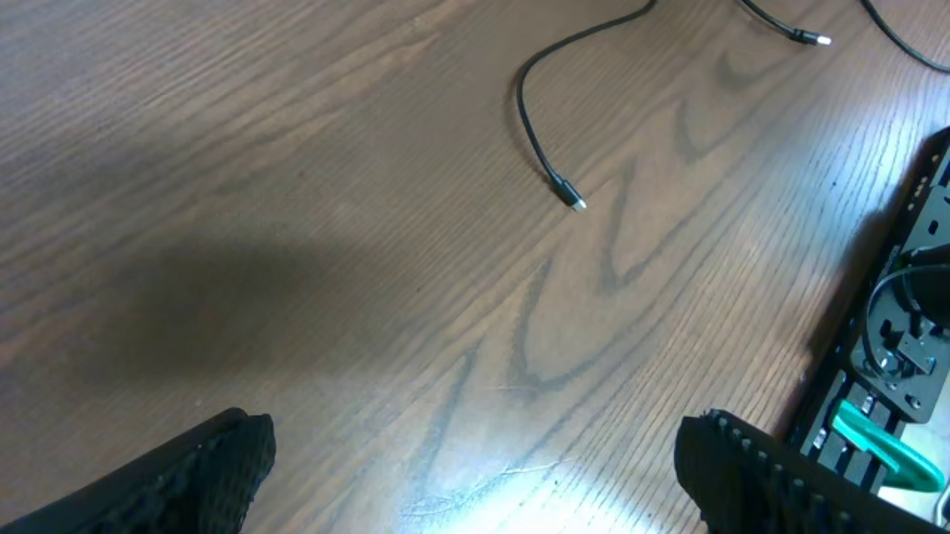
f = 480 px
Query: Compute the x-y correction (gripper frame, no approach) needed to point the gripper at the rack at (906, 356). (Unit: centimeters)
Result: Right by 30.4 cm, down by 13.4 cm
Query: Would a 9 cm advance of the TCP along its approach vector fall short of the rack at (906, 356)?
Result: Yes
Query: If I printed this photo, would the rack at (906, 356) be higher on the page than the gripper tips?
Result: Yes
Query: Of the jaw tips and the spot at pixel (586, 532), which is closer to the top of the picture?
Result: The jaw tips
